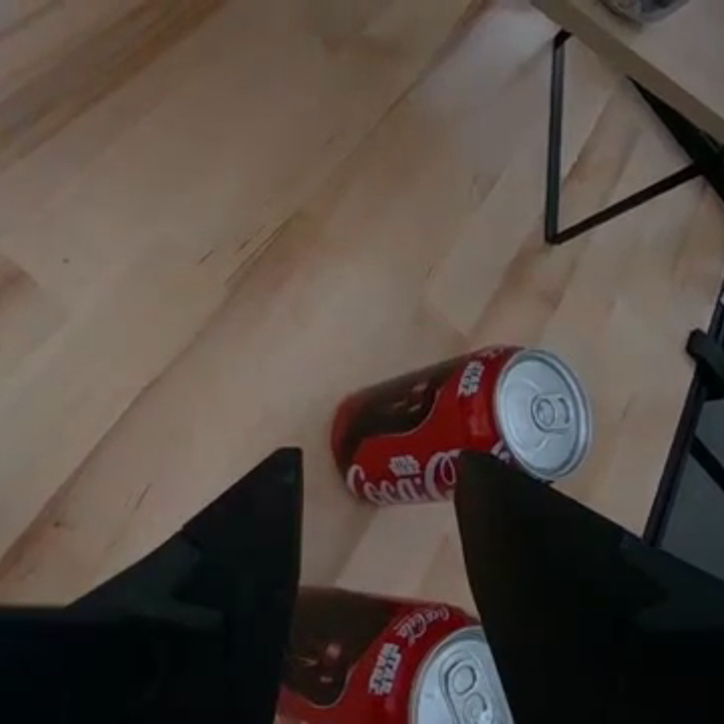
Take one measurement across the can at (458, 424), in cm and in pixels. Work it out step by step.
Physical size ≈ 12.9 cm
Edge pixels: (333, 445), (589, 403)
Apparent size = sqrt((589 - 333)^2 + (445 - 403)^2) = 259 px
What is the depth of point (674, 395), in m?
0.524
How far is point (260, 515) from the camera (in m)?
0.077
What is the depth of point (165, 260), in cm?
33.0
